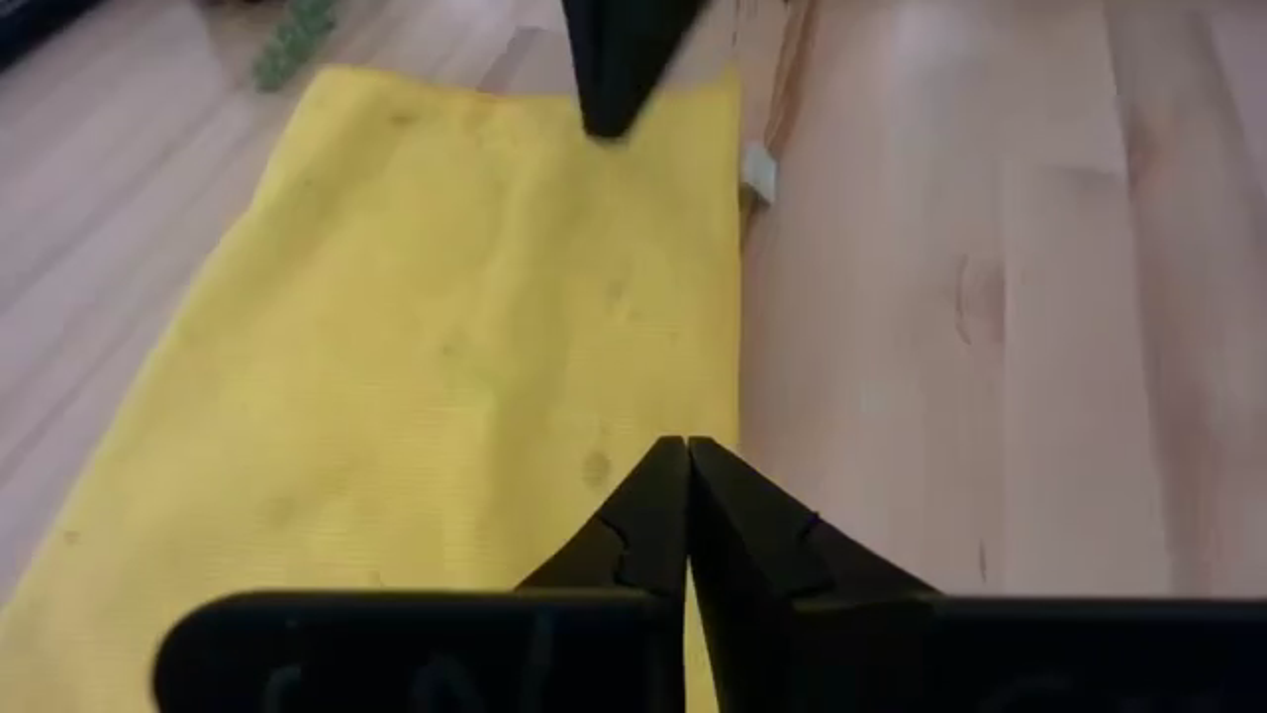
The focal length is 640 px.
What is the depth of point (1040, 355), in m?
0.21
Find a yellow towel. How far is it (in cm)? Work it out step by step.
Position in the image: (456, 327)
Edge pixels: (131, 391), (735, 391)
Size in the image = 735 − 131 = 604 px
True size ≈ 19.7 cm
Distance from the camera = focal length × true size ÷ size in the image = 640 × 19.7 ÷ 604 = 20.9 cm
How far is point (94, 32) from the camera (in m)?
0.35
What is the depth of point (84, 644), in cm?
16.5
